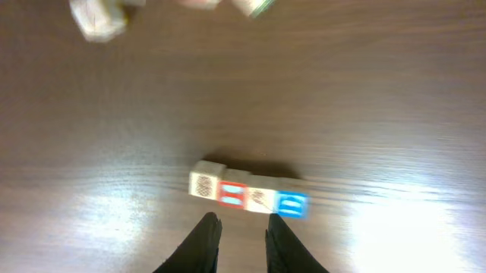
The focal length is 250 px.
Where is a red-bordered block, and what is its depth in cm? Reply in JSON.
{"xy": [231, 192], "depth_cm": 24.8}
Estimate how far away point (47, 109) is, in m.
0.29
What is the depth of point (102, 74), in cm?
26.4
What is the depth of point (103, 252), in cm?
35.0
